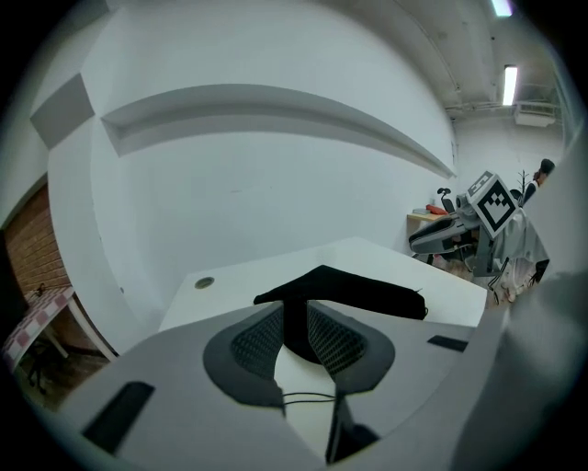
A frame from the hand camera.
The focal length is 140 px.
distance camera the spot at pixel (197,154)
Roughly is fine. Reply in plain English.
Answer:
The camera depth at the spot at pixel (197,154) is 50 centimeters.
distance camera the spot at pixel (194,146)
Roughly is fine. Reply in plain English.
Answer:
The camera depth at the spot at pixel (194,146) is 48 centimeters.
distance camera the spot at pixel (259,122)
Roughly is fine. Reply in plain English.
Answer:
The camera depth at the spot at pixel (259,122) is 57 centimeters.
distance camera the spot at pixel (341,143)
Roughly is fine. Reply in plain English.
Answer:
The camera depth at the spot at pixel (341,143) is 78 centimeters.
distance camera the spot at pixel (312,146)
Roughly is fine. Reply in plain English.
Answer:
The camera depth at the spot at pixel (312,146) is 71 centimeters.
